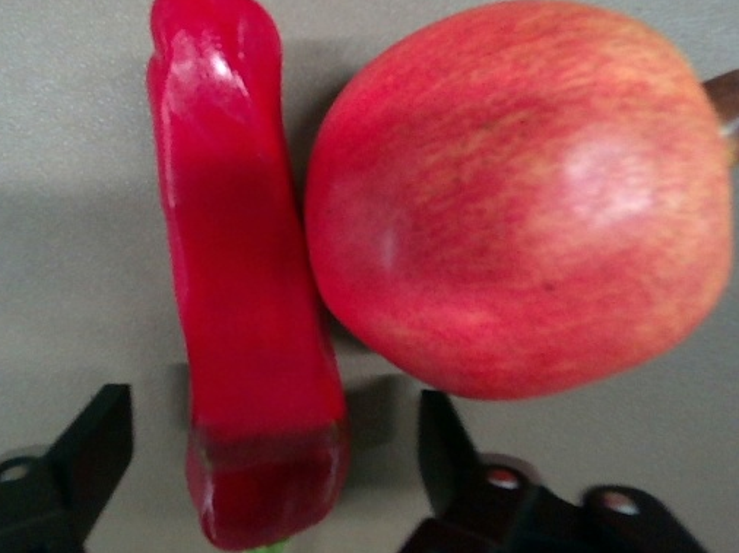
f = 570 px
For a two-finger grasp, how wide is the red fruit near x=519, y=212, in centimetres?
6.8 centimetres
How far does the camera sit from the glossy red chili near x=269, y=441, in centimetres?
12.7 centimetres
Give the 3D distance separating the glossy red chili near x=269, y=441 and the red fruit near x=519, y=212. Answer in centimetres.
7.9 centimetres
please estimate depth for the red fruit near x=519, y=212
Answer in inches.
3.2 inches
